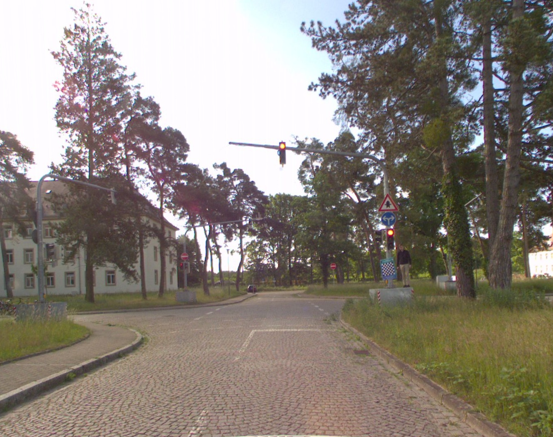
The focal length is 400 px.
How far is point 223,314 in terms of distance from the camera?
20887 millimetres

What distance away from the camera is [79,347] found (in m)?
10.0

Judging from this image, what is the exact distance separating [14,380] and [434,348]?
724 centimetres

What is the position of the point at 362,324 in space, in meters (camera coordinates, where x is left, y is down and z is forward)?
(-2.54, 3.13, 11.75)

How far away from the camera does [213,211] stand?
129 feet

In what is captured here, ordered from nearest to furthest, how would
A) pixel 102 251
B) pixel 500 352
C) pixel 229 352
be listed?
pixel 500 352 → pixel 229 352 → pixel 102 251

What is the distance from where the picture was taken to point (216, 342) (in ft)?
34.0

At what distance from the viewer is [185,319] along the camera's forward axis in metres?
18.7

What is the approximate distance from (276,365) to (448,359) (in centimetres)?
290

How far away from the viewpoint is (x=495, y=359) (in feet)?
16.7

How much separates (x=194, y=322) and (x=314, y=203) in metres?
33.5

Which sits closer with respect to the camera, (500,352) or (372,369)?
(500,352)

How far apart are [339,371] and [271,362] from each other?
135cm

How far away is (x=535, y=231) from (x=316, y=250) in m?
52.1

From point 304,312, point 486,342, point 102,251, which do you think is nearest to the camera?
point 486,342

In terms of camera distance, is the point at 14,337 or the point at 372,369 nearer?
the point at 372,369

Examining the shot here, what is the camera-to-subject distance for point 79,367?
24.4 ft

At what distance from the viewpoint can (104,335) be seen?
12914mm

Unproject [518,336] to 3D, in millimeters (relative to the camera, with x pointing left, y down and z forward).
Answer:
(-3606, 1742, 5872)

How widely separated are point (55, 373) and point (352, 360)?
5.48 m

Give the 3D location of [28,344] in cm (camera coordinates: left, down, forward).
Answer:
(609, 304, 949)

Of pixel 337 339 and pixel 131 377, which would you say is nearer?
pixel 131 377

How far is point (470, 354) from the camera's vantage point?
5.55 m
